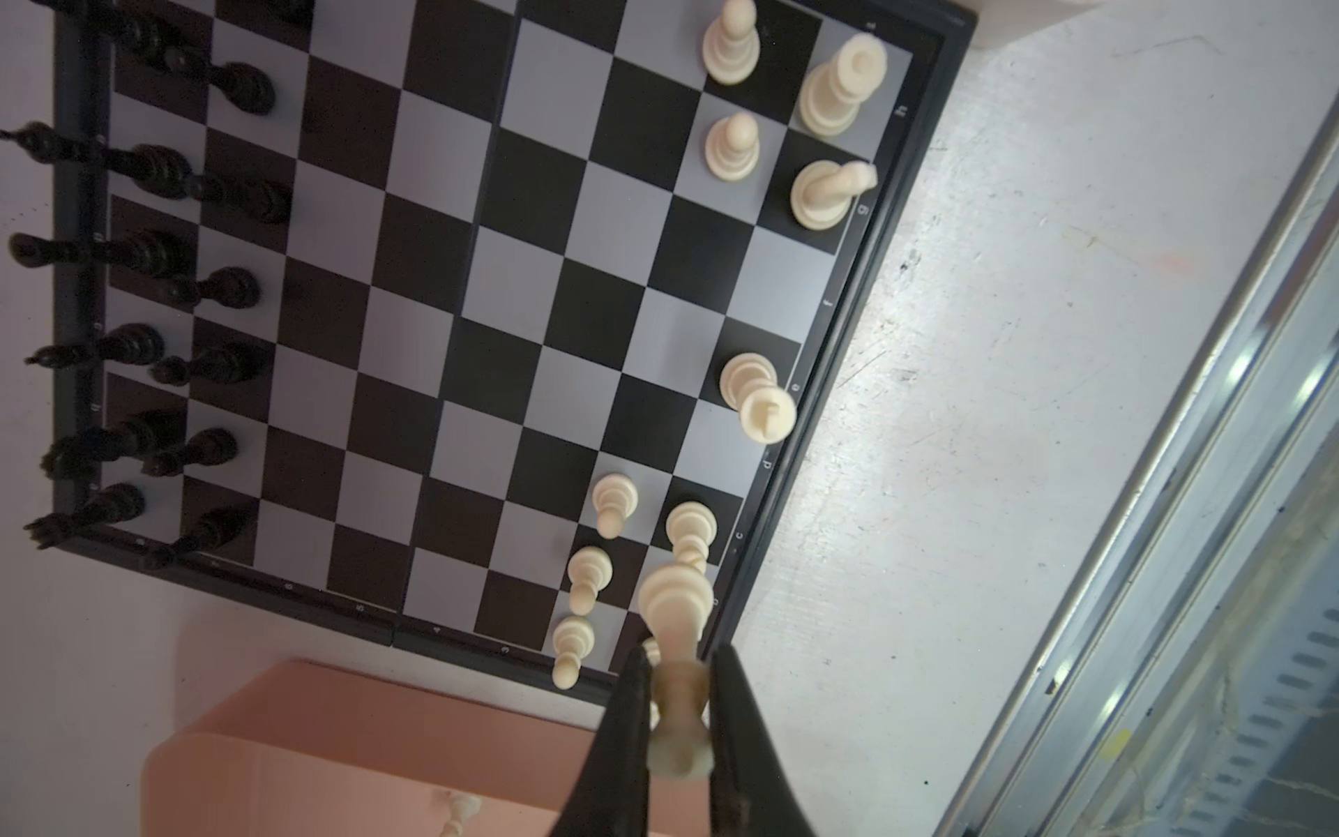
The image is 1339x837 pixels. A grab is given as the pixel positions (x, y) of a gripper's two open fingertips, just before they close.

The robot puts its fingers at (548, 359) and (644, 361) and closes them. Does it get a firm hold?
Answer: No

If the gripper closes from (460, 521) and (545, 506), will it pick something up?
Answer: No

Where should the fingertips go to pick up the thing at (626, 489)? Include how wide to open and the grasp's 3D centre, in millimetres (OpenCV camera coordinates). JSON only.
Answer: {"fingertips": [[564, 485], [664, 513]], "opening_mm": 36, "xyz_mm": [-20, 28, 164]}

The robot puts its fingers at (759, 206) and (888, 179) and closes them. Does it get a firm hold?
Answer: Yes

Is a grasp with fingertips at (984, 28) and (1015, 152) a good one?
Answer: No

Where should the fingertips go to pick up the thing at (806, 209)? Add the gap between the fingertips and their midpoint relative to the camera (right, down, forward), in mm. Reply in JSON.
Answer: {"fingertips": [[766, 217], [879, 172]], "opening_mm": 34, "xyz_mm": [44, -61, 138]}

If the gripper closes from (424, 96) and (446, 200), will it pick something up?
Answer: No

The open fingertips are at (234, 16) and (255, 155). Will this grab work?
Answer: Yes

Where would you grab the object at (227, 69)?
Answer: [[218, 17], [236, 152]]

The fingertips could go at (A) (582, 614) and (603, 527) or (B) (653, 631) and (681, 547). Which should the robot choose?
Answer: A

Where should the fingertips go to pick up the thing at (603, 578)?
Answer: [[548, 561], [634, 579]]

